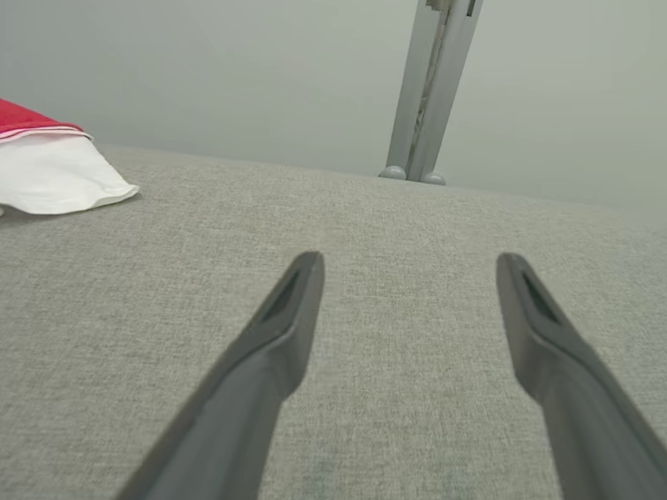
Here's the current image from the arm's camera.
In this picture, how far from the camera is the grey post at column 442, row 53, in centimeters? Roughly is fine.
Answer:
56cm or so.
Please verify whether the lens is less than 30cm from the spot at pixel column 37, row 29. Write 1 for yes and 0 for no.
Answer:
0
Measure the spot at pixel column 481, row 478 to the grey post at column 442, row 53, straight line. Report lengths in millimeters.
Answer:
I get 542mm.
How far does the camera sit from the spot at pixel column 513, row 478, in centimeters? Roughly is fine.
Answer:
Around 15cm.
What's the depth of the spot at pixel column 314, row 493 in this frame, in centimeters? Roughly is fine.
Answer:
Around 15cm.
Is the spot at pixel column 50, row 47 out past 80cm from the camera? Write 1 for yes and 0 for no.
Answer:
0
